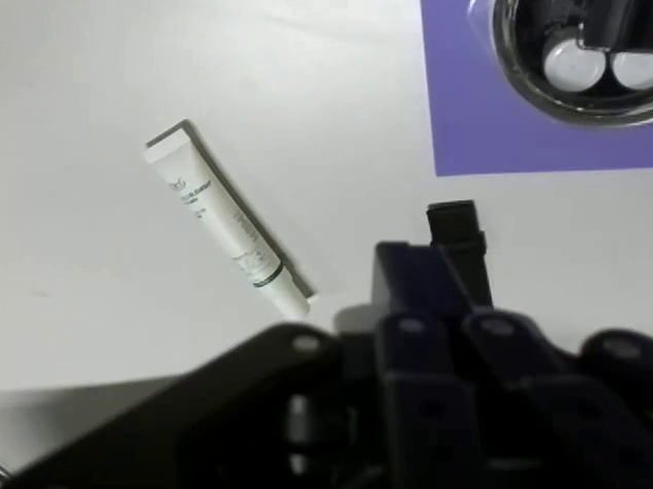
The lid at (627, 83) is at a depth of 28 centimeters.
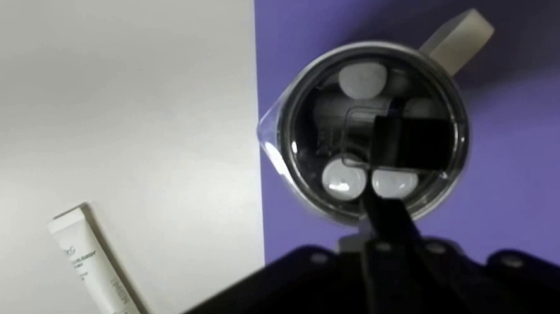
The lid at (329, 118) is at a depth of 21 centimeters.
